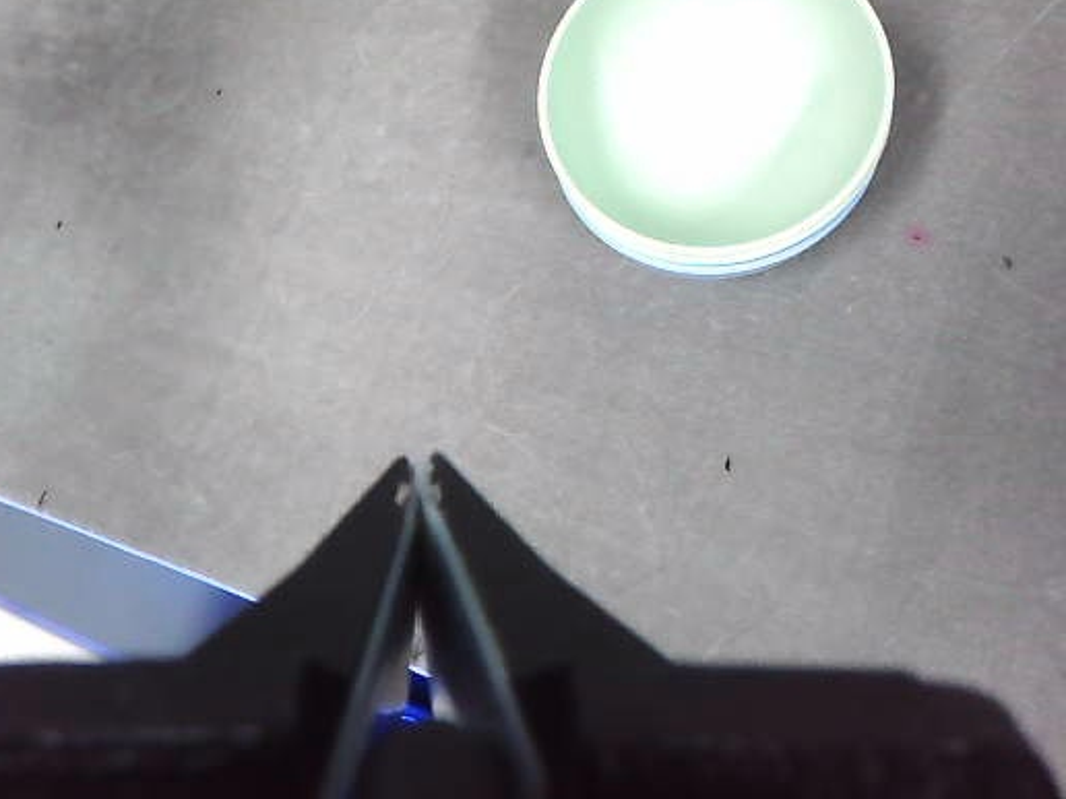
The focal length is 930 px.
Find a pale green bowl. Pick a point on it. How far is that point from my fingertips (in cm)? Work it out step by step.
Where the fingertips would meet: pixel (420, 480), depth: about 13.4 cm
Pale green bowl: pixel (715, 85), depth: about 43.4 cm
Ahead = object depth - fingertip depth = 43.4 - 13.4 = 30.0 cm
Right of the fingertips: about 13.7 cm
Down from the fingertips: about -12.6 cm
Total distance = sqrt(ahead^2 + right^2 + down^2) = sqrt(30.0^2 + 13.7^2 + (-12.6)^2) = 35.3 cm
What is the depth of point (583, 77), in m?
0.415
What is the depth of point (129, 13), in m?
0.577
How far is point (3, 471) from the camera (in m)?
0.505
